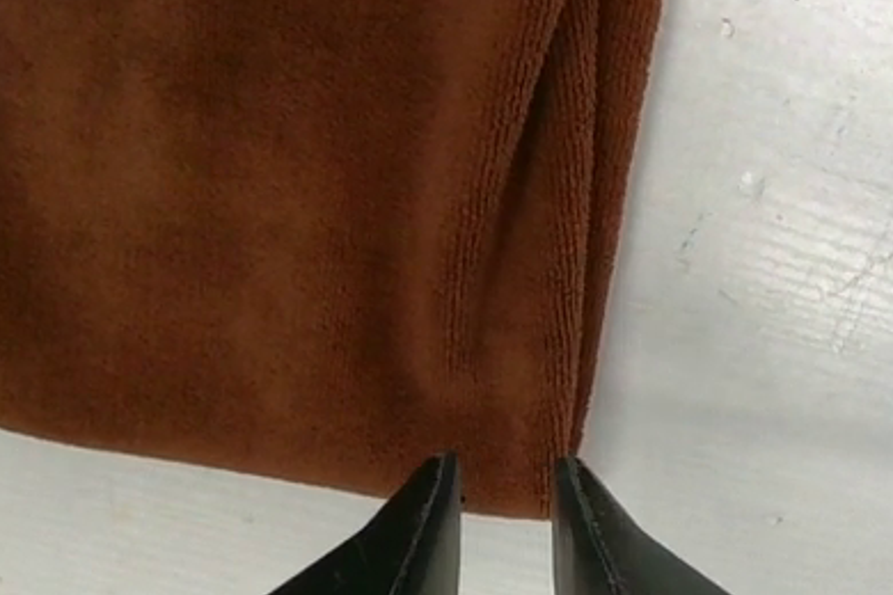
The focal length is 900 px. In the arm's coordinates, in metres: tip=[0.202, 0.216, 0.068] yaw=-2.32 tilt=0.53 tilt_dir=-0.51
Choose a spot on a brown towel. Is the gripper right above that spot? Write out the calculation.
Brown towel: at (282, 83)
Going straight down, the gripper lands at: (534, 384)
Error right in the picture ~ -0.050 m
Error up in the picture ~ 0.060 m
Picture right, in the arm's axes = (cos(yaw), sin(yaw)) = (cos(-2.32), sin(-2.32)) = (-0.681, -0.732)
Picture up, in the arm's axes = (-sin(yaw), cos(yaw)) = (0.732, -0.681)
Move = error right * picture right + error up * picture up = -0.050 * (-0.681, -0.732) + 0.060 * (0.732, -0.681) = (0.078, -0.004) m
New position = tip + move = (0.202, 0.216) + (0.078, -0.004) = (0.280, 0.212) m
Length of the move = sqrt(0.078**2 + (-0.004)**2) = 0.078 m
Lined up (within 0.02 m)? 0.078 >= 0.02, so no
